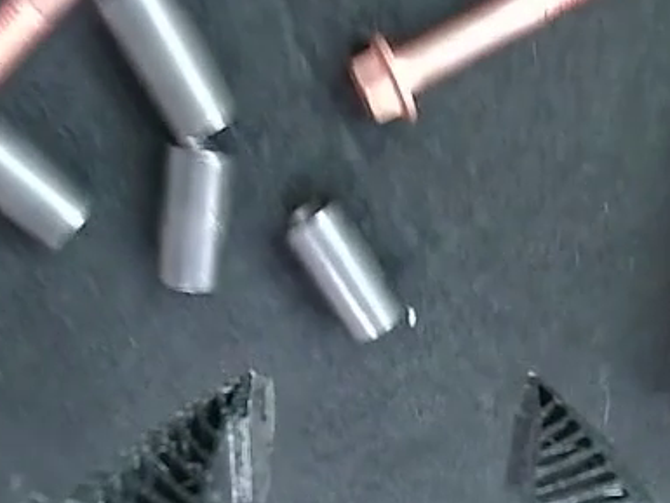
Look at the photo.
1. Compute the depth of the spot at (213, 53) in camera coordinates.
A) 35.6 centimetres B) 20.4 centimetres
B
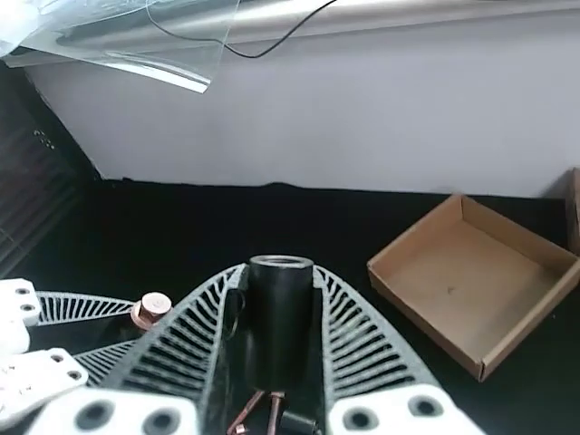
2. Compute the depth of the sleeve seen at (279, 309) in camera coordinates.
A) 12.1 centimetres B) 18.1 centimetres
A
